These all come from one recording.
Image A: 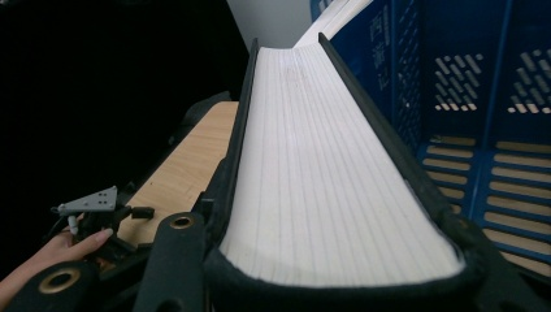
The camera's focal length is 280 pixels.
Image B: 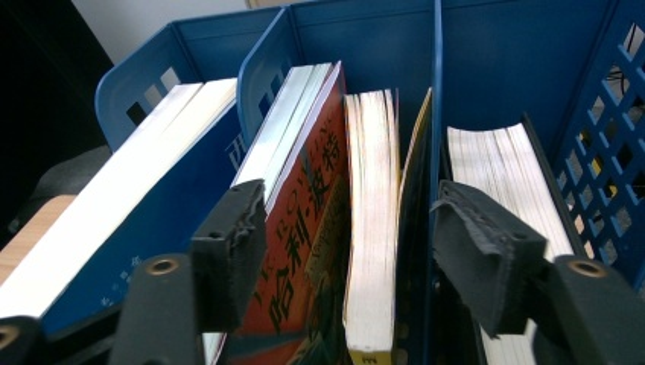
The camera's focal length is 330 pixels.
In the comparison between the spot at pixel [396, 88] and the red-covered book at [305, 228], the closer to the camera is the red-covered book at [305, 228].
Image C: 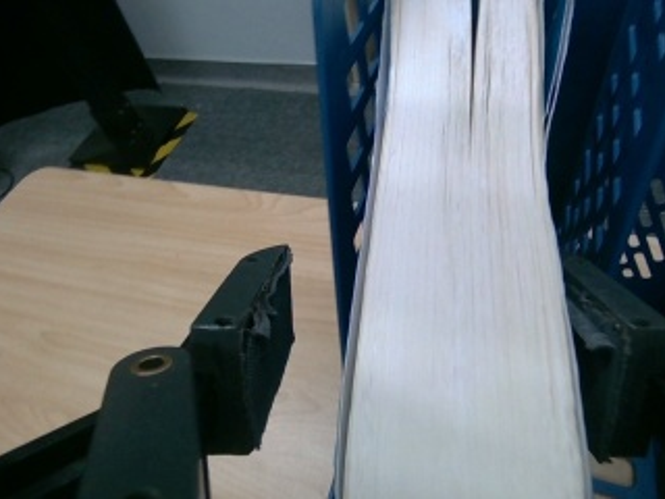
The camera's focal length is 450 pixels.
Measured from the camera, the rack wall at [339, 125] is 13 cm away.
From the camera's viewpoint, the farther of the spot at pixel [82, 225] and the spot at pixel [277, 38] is the spot at pixel [277, 38].
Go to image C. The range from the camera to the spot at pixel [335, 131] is 13 cm.
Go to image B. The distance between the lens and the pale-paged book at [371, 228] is 13 cm.
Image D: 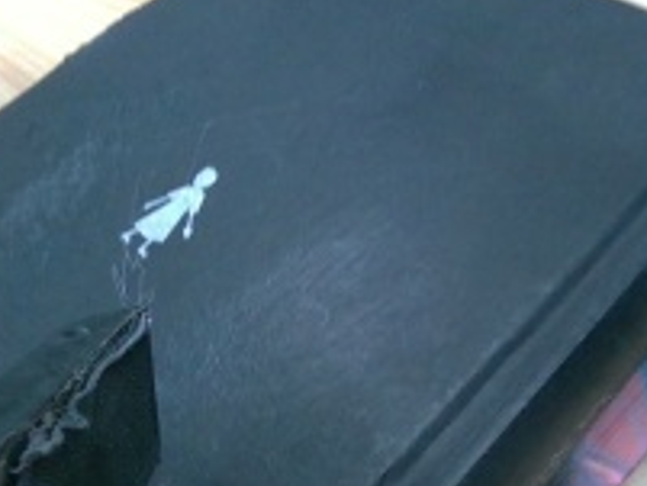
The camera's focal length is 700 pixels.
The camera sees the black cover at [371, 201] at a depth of 14 cm.
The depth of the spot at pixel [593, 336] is 12 cm.
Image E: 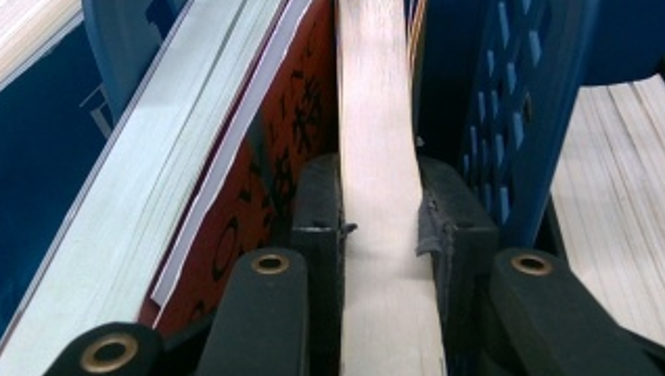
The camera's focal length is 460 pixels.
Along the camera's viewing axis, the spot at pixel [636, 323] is 9 cm out.
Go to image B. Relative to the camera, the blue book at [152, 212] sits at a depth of 15 cm.
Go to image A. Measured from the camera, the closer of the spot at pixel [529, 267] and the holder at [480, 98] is the spot at pixel [529, 267].
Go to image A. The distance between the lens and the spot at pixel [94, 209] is 45 cm.
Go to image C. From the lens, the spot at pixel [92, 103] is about 144 cm away.
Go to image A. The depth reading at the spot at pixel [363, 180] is 8 cm.
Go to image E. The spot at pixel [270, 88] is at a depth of 9 cm.
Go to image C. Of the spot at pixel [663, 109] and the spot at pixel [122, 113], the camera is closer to the spot at pixel [663, 109].
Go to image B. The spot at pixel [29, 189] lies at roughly 144 cm from the camera.
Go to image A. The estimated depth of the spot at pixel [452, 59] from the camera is 34 cm.
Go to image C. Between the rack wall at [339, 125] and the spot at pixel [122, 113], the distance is 156 cm.
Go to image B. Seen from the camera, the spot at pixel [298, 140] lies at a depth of 15 cm.
